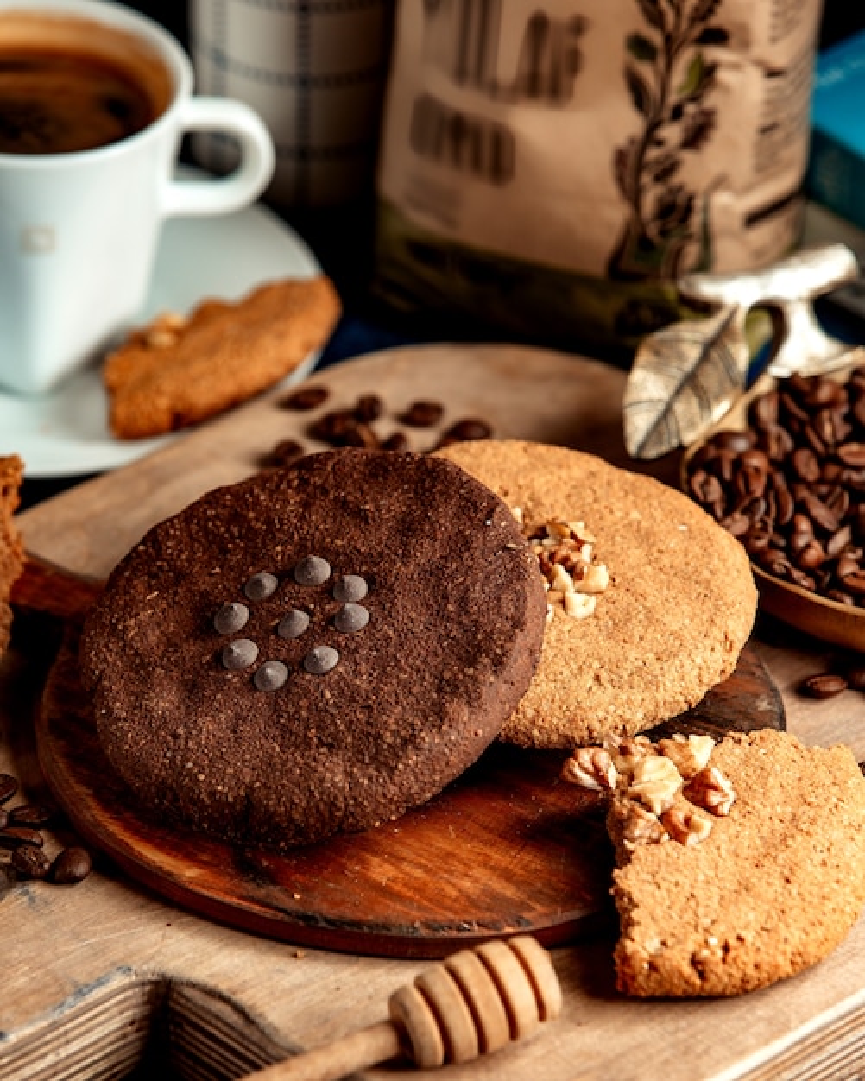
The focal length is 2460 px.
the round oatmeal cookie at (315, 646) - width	0.105 m
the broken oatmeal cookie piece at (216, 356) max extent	0.072 m
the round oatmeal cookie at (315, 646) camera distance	0.550 m
